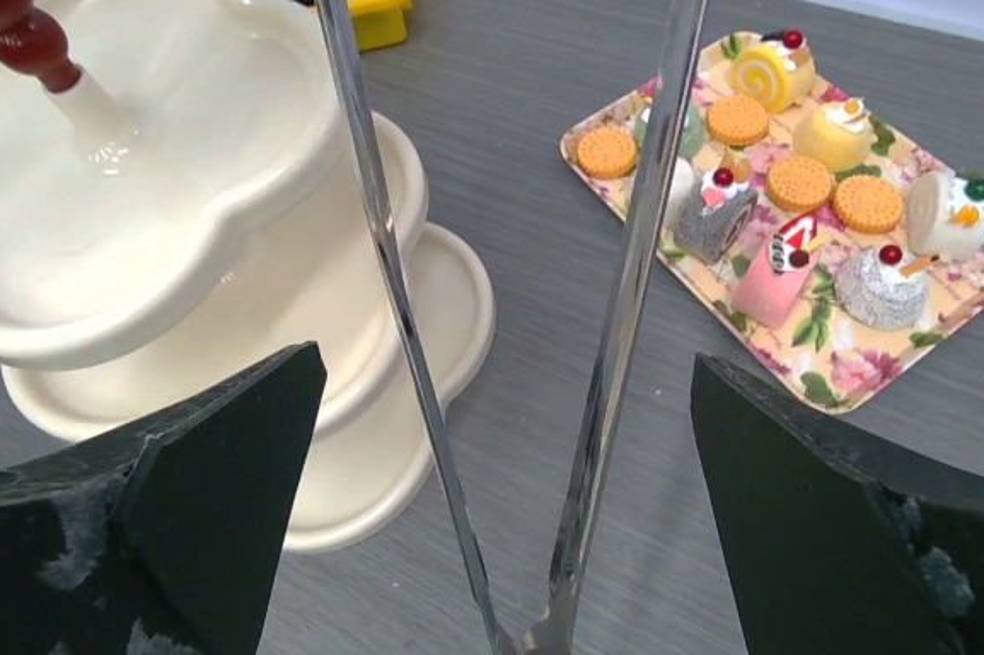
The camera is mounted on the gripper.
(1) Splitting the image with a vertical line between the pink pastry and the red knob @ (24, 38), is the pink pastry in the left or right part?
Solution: right
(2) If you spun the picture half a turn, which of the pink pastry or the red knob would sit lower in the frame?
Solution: the red knob
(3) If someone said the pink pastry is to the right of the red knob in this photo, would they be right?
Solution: yes
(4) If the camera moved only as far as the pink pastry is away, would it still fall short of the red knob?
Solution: no
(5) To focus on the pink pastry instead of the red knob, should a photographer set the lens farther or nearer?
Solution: farther
